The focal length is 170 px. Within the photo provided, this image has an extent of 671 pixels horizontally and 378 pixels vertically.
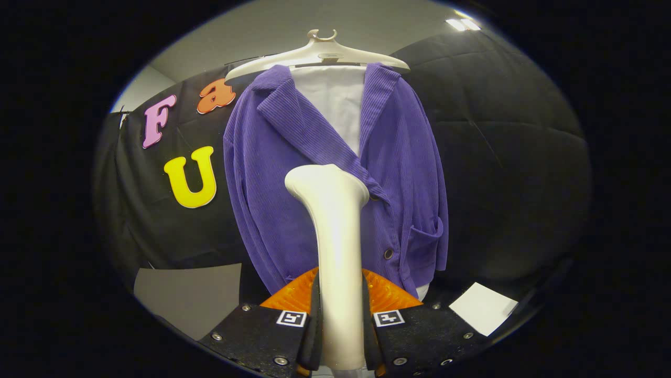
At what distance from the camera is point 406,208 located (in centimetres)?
26.5

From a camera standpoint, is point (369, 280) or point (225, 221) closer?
point (369, 280)

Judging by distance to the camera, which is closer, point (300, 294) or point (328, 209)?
point (300, 294)

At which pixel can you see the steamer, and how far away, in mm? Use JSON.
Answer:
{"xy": [335, 252], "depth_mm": 116}

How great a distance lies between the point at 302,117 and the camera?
197 mm

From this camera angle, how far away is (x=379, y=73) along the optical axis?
8.14 inches

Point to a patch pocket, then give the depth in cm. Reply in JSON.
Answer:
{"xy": [425, 234], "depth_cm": 26.8}

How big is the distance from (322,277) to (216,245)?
0.874 meters

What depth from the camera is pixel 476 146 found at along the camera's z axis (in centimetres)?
48.3

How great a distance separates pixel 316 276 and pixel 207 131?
35.11 inches

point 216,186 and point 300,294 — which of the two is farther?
point 216,186

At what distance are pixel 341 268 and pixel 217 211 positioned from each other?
82.2 centimetres

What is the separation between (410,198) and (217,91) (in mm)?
1023

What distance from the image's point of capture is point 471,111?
444mm

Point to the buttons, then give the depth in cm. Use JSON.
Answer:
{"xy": [388, 253], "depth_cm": 27.6}

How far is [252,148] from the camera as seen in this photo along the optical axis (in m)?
0.199

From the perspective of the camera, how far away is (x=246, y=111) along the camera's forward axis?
0.193 metres

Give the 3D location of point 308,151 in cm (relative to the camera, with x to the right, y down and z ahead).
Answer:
(-3.8, -6.2, 20.1)

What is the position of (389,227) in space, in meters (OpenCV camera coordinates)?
(0.080, 0.059, 0.266)

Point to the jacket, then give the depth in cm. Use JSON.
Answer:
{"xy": [326, 148], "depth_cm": 21.0}

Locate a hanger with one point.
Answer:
[317, 52]

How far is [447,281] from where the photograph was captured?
2.245 feet
